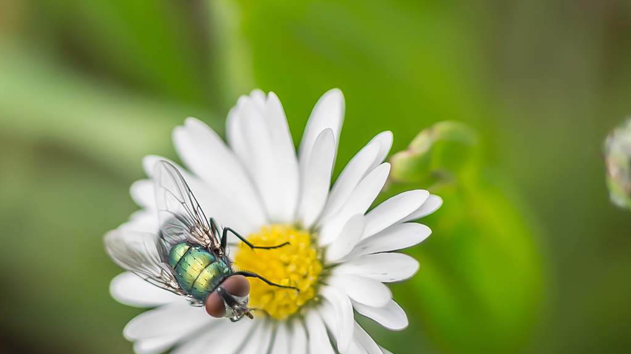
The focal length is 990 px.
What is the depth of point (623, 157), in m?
0.052
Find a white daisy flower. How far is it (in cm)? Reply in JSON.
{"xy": [307, 264], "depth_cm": 6.1}
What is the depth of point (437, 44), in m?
0.082
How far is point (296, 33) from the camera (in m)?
0.071
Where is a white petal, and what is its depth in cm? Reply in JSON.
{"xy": [283, 156], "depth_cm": 6.1}
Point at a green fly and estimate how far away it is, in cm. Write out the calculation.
Position in the image: (185, 252)
Opposite edges: (153, 185), (252, 316)
Span in pixels = sqrt((252 - 153)^2 + (316 - 185)^2) = 164 px
True span ≈ 1.1 cm
Distance from the camera = focal length * true span / span in pixels = 990 * 1.1 / 164 = 6.6 cm
